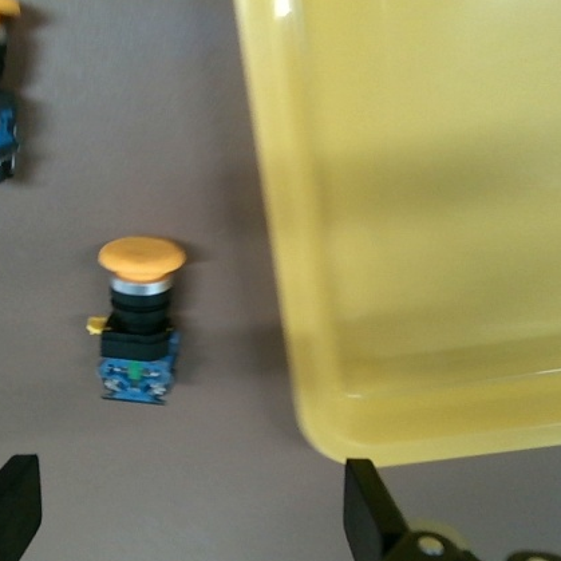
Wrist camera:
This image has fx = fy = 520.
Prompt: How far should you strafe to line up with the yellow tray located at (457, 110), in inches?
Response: 4.4 inches right, more or less.

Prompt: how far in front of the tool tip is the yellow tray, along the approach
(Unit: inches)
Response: About 3.2 inches along the axis.

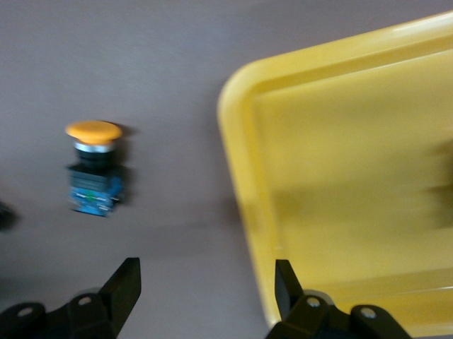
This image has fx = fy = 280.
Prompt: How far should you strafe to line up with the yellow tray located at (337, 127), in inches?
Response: 4.0 inches right, more or less.

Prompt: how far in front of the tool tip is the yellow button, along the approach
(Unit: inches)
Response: About 2.4 inches along the axis.

